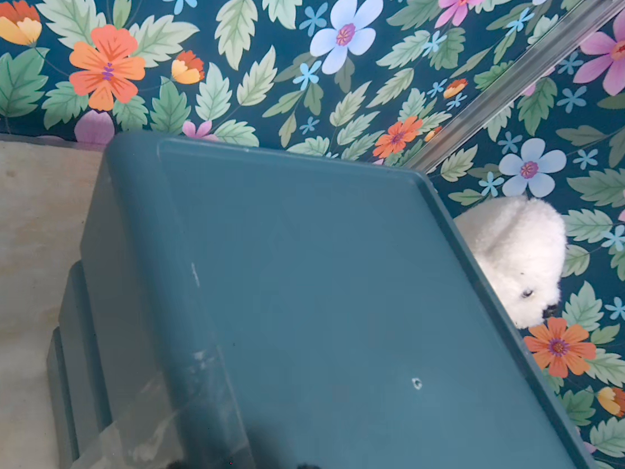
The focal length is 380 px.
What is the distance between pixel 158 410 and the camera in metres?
0.089

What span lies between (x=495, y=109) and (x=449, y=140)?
0.077m

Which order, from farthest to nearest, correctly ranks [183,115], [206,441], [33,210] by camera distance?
[183,115], [33,210], [206,441]

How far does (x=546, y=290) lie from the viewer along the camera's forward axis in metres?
0.409

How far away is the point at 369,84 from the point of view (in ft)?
1.839

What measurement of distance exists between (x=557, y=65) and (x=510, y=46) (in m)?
0.089

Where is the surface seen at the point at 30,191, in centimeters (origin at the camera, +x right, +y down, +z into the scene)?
(-24.0, -3.5, 28.5)

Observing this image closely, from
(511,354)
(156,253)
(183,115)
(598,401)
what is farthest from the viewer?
(598,401)

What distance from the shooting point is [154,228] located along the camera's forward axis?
105 mm

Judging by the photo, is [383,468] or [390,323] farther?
[390,323]

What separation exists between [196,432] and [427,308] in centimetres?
12.5

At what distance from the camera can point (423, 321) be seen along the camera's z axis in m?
0.170

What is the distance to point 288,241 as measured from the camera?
14.4cm

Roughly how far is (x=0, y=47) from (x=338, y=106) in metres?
0.403

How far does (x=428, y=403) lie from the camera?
0.143m

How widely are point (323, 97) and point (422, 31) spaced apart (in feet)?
0.448

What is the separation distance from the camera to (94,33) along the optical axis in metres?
0.326

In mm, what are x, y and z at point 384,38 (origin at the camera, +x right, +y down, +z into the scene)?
(80, -221, 510)

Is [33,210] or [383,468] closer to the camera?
[383,468]

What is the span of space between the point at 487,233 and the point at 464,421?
0.968 ft

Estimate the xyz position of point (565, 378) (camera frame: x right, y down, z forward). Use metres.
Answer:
(0.393, 0.219, 0.662)

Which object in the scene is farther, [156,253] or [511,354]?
[511,354]

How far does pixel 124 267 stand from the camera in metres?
0.107
